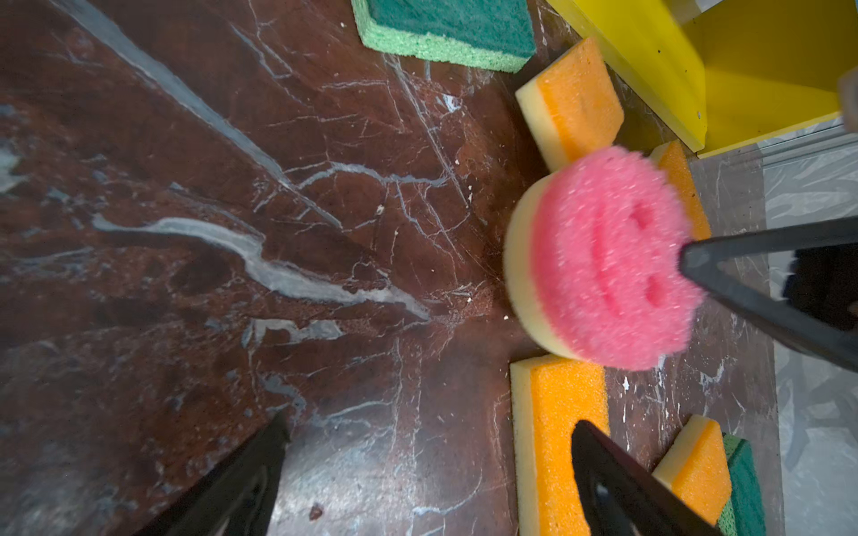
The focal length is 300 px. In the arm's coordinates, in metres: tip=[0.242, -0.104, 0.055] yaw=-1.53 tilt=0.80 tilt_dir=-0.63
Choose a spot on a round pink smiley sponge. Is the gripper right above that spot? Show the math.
Round pink smiley sponge: pixel (606, 302)
Where the gripper would land: (365, 402)
Error right in the picture ≈ 0.090 m
Error up in the picture ≈ 0.040 m
Picture right, in the arm's axes = (cos(yaw), sin(yaw)) = (cos(-1.53), sin(-1.53)) = (0.041, -0.999)
Picture up, in the arm's axes = (-sin(yaw), cos(yaw)) = (0.999, 0.041)
Move = error right × picture right + error up × picture up = 0.090 × (0.041, -0.999) + 0.040 × (0.999, 0.041) = (0.044, -0.088) m
Target = tip + move = (0.242, -0.104) + (0.044, -0.088) = (0.286, -0.192) m
Length of the move = √(0.044² + (-0.088)²) = 0.098 m
Lined up (within 0.02 m)? 0.098 ≥ 0.02, so no
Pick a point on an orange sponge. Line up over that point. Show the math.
Orange sponge: pixel (558, 387)
Where the gripper would land: (365, 402)
Error right in the picture ≈ 0.112 m
Error up in the picture ≈ -0.006 m (measured parallel to the ground, though from here the point appears above the landing spot)
Picture right, in the arm's axes = (cos(yaw), sin(yaw)) = (cos(-1.53), sin(-1.53)) = (0.041, -0.999)
Picture up, in the arm's axes = (-sin(yaw), cos(yaw)) = (0.999, 0.041)
Move = error right × picture right + error up × picture up = 0.112 × (0.041, -0.999) + (-0.006) × (0.999, 0.041) = (-0.001, -0.112) m
Target = tip + move = (0.242, -0.104) + (-0.001, -0.112) = (0.241, -0.216) m
Length of the move = √((-0.001)² + (-0.112)²) = 0.112 m
Lined up before moving (within 0.02 m)? 0.112 ≥ 0.02, so no
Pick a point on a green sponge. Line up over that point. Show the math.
Green sponge: pixel (469, 32)
Where the gripper would land: (365, 402)
Error right in the picture ≈ 0.046 m
Error up in the picture ≈ 0.178 m
Picture right, in the arm's axes = (cos(yaw), sin(yaw)) = (cos(-1.53), sin(-1.53)) = (0.041, -0.999)
Picture up, in the arm's axes = (-sin(yaw), cos(yaw)) = (0.999, 0.041)
Move = error right × picture right + error up × picture up = 0.046 × (0.041, -0.999) + 0.178 × (0.999, 0.041) = (0.180, -0.039) m
Target = tip + move = (0.242, -0.104) + (0.180, -0.039) = (0.422, -0.143) m
Length of the move = √(0.180² + (-0.039)²) = 0.184 m
Lined up before moving (within 0.02 m)? 0.184 ≥ 0.02, so no
